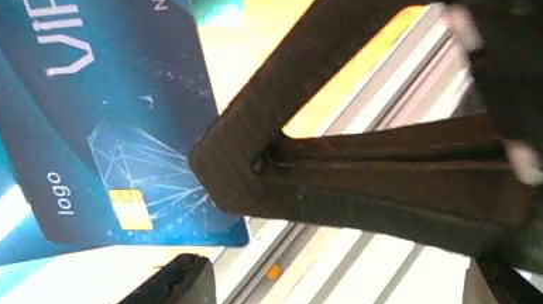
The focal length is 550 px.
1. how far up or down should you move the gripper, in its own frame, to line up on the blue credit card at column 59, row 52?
3 centimetres up
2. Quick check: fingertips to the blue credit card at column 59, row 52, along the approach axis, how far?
Around 3 centimetres
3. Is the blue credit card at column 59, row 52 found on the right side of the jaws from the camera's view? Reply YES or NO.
NO
